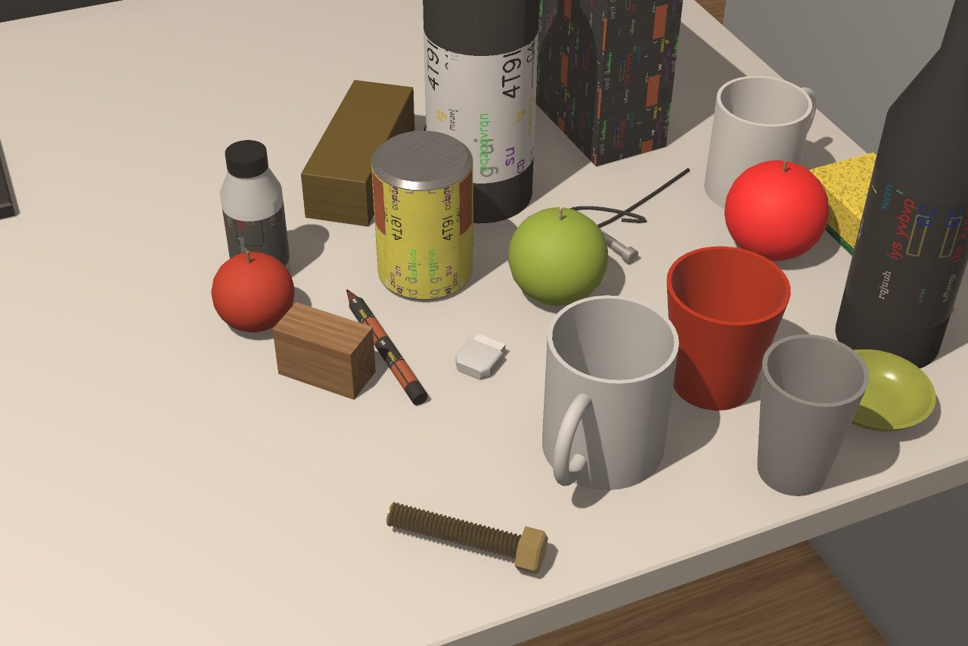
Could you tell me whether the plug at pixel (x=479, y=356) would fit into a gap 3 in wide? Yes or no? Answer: yes
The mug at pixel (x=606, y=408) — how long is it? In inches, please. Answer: Physically, the mug at pixel (x=606, y=408) is about 5.0 in in length.
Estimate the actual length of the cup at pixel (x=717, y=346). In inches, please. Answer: Measured along its longest side, the cup at pixel (x=717, y=346) is about 4.4 in.
